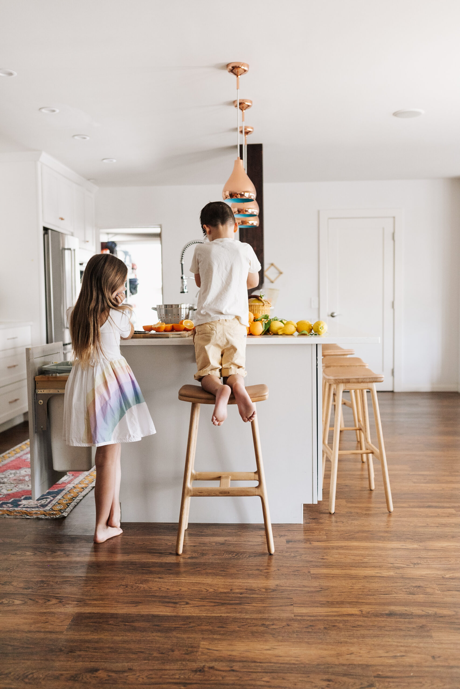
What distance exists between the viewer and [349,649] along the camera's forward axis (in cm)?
156

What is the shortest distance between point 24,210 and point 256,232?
2.02m

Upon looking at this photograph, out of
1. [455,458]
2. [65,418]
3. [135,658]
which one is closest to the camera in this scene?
[135,658]

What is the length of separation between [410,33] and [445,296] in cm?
390

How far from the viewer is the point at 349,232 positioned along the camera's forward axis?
6.03 m

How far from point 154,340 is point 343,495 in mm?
1358

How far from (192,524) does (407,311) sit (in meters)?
4.36

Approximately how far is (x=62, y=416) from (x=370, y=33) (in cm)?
239

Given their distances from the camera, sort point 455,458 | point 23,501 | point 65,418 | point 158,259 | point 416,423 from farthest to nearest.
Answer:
1. point 158,259
2. point 416,423
3. point 455,458
4. point 23,501
5. point 65,418

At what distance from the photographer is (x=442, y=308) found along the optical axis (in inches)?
238

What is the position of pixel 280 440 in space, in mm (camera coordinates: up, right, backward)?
(-442, 231, -2461)

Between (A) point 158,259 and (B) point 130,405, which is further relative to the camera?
(A) point 158,259

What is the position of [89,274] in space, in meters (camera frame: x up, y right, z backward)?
(0.29, -0.58, -2.21)

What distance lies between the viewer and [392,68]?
298 cm

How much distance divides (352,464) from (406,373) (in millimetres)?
2942

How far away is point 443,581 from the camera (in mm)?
1958

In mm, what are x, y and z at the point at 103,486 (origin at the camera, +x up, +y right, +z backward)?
(-610, -543, -2299)

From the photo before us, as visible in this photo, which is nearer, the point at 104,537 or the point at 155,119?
the point at 104,537

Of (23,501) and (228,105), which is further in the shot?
(228,105)

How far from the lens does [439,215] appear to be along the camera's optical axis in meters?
5.96

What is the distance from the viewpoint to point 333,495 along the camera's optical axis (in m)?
2.66

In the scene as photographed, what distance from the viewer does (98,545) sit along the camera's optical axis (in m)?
2.29

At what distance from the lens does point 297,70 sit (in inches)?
117
